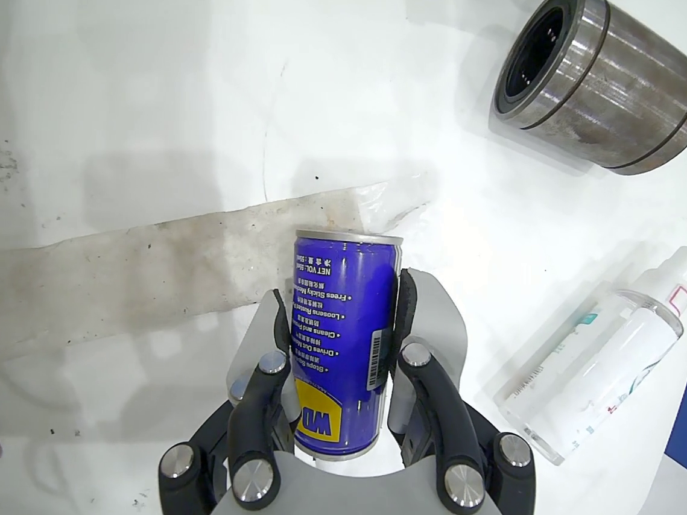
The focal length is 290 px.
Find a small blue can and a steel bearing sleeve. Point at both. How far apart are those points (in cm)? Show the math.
Small blue can: pixel (344, 344), depth ≈ 10.0 cm
Steel bearing sleeve: pixel (604, 91), depth ≈ 9.6 cm
Gap in the image plane ≈ 13.2 cm
Depth gap = 10.0 - 9.6 = 0.4 cm
Distance = √(gap in the image plane² + depth gap²) = √(13.2² + 0.4²) = 13.2 cm
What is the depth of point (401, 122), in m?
0.136
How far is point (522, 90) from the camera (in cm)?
12.0
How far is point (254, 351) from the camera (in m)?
0.095
